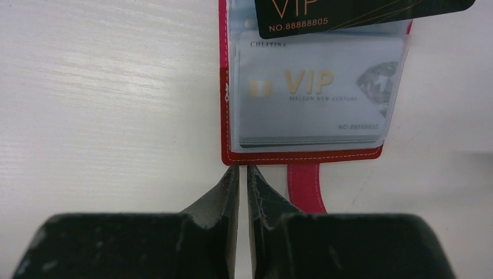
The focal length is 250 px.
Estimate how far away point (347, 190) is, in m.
0.174
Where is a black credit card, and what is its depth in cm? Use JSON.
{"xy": [288, 17], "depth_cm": 11.3}
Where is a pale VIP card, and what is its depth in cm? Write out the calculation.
Pixel: (315, 81)
Edge pixels: (234, 88), (395, 93)
Apparent span = √((395 − 234)² + (93 − 88)²) = 161 px
True span ≈ 9.1 cm
Depth = focal length × true span / apparent span = 250 × 9.1 / 161 = 14.1 cm
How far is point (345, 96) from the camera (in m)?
0.138
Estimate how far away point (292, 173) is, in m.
0.159
